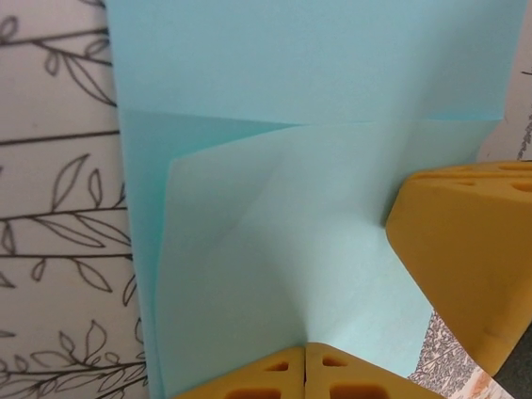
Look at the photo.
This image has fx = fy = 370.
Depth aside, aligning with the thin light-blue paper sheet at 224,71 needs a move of 1.2 cm to the left and 6.9 cm up.
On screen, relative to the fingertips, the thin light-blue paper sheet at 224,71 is higher.
